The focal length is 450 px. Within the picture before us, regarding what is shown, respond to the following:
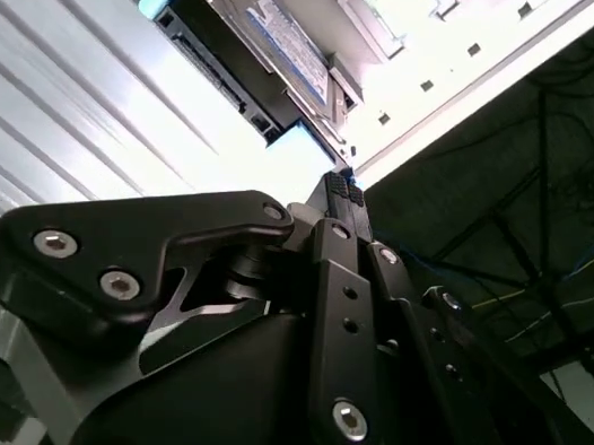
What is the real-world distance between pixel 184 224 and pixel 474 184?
4.298ft

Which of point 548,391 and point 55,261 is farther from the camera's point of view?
point 548,391

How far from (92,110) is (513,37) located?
327 millimetres

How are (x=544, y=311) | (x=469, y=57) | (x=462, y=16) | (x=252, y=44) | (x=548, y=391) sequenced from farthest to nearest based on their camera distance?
(x=544, y=311), (x=469, y=57), (x=462, y=16), (x=252, y=44), (x=548, y=391)

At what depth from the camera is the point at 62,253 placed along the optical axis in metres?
0.072

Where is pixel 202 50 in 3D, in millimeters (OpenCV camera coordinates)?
(-39, -71, 186)

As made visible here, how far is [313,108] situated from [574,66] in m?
1.193

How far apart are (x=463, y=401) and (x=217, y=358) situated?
0.143 feet

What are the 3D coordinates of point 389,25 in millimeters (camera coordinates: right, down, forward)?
(62, -132, 301)

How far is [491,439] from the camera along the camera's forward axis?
2.83 inches

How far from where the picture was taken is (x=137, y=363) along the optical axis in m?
0.074

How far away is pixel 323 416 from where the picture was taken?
6.2cm

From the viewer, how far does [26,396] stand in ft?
0.239

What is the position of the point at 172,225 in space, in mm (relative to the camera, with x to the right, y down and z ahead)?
(-25, 1, 92)

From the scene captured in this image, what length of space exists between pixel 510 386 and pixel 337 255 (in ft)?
0.164

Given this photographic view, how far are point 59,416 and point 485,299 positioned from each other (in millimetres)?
1598

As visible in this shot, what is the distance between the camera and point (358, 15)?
302 mm

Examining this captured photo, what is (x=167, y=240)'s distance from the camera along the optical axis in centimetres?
8.8

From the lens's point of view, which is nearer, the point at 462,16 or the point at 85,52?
the point at 462,16

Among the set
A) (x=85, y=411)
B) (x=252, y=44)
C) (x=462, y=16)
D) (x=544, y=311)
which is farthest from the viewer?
(x=544, y=311)

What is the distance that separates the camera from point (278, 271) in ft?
0.377

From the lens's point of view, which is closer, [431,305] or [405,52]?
[431,305]

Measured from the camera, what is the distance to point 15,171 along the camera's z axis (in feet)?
1.301
